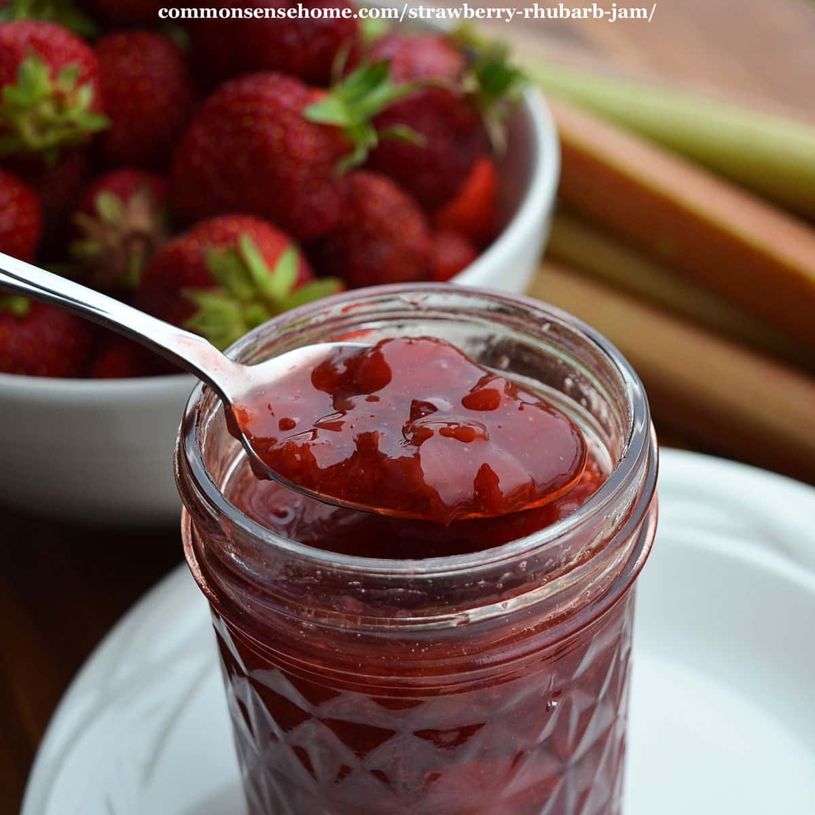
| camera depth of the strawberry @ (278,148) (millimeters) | 347 |
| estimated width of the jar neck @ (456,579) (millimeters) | 65 |
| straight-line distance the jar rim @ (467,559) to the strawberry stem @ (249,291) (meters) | 0.12 |
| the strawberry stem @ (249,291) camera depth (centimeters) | 33 |
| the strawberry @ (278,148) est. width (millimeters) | 35 |
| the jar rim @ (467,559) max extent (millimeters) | 64 |
